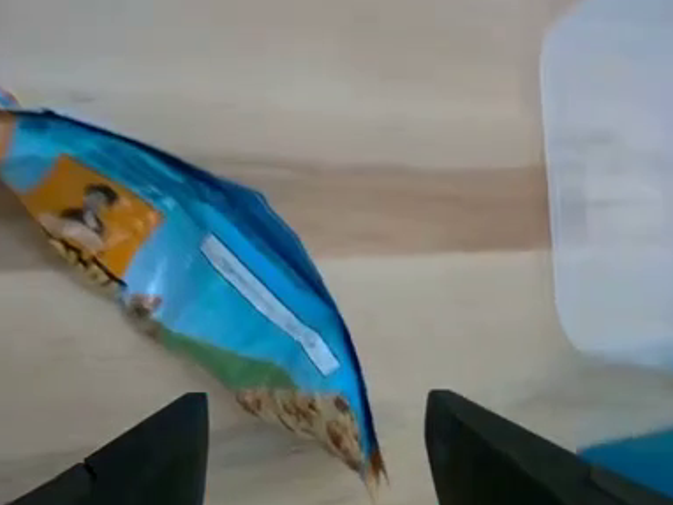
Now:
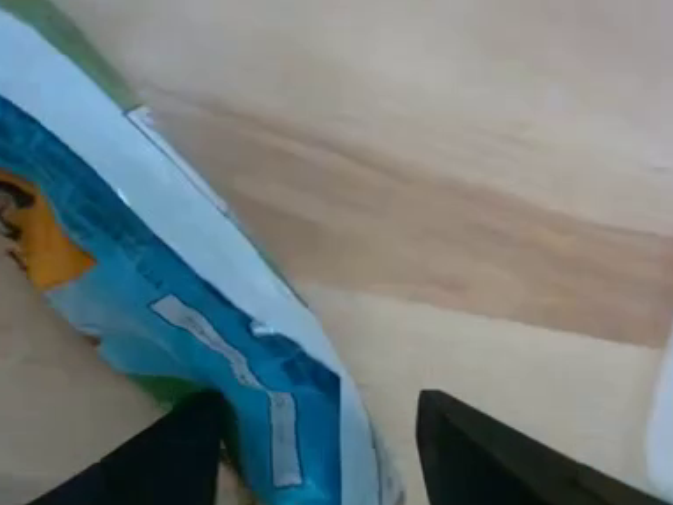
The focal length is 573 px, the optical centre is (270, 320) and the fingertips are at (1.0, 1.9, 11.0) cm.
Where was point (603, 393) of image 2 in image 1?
[514, 289]
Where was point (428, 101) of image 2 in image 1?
[317, 114]
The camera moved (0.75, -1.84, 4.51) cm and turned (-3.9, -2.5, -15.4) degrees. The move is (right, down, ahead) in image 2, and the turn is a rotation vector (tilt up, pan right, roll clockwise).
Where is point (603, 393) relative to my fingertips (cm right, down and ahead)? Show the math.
Match in image 1: (514, 289)
Lens distortion: small
Without the rotation = (514, 289) rotated by (3.9, 2.5, 15.4) degrees = (549, 320)
Parallax in y = 320 − 393 = -73 px
Pixels from centre = 320 − 320 = 0 px
Depth = (focal length × move down − pixels from centre × move ahead) / parallax = (573 × (-1.84) − 0 × 4.51) / (-73) = (-1054.32 − 0) / (-73) = -1054.32 / (-73) = 14.4 cm
Right of the camera = (x − centre x) × depth / focal length = (603 − 270) × 14.4 / 573 = 8.4 cm
Down from the camera = (y − centre y) × depth / focal length = (393 − 320) × 14.4 / 573 = 1.8 cm
From the fingertips = (right, down, depth) − fingertips = (8.4, 1.8, 14.4) − (1.0, 1.9, 11.0) = (7.4, -0.1, 3.4) cm
If I closed now, would that point be between the fingertips? no
